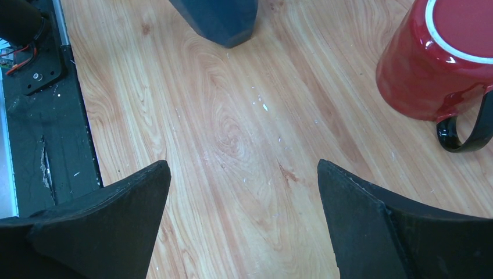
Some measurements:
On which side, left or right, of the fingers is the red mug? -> right
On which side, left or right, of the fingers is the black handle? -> right
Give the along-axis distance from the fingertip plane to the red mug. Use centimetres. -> 6
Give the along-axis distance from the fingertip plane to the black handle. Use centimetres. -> 3
